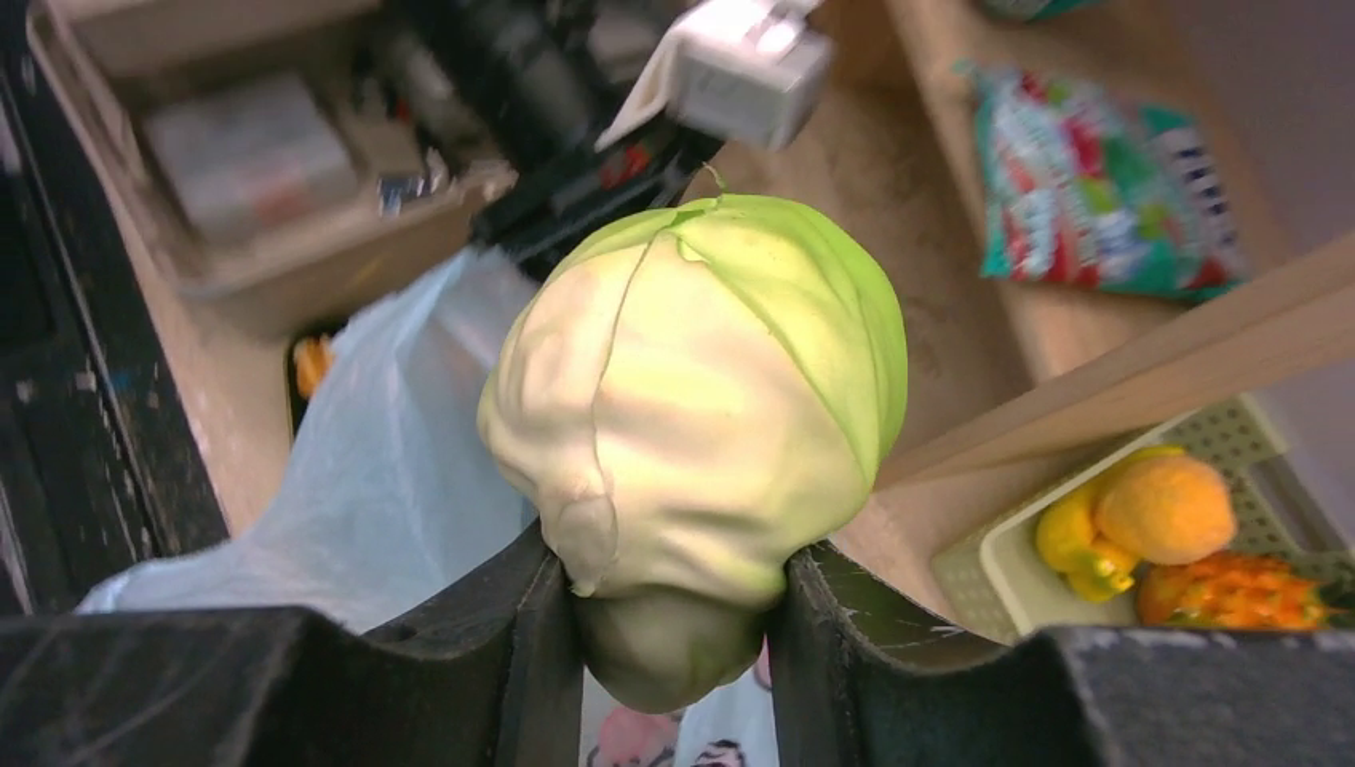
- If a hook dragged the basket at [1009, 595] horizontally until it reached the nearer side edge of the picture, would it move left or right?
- Right.
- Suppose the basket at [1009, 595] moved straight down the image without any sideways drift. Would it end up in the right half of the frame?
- Yes.
